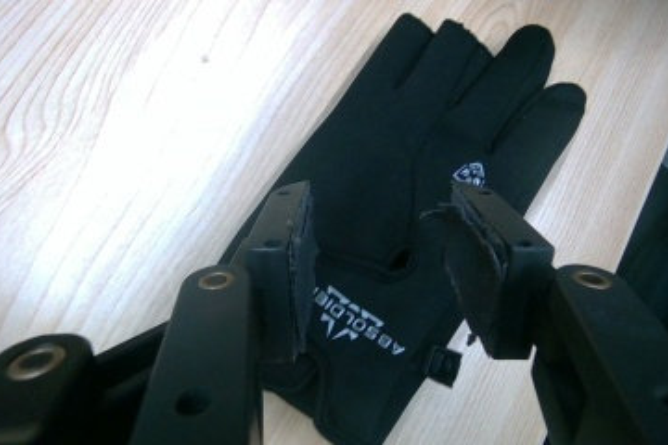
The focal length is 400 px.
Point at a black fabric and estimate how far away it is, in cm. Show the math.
Location: (446, 115)
Endpoints: (282, 396), (487, 52)
Span in pixels = √((487 - 282)² + (396 - 52)²) = 400 px
Real span ≈ 18.6 cm
Distance from the camera = focal length · real span / span in pixels = 400 · 18.6 / 400 = 18.6 cm
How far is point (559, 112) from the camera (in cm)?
19.5
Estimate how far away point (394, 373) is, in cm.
15.6
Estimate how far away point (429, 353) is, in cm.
16.2
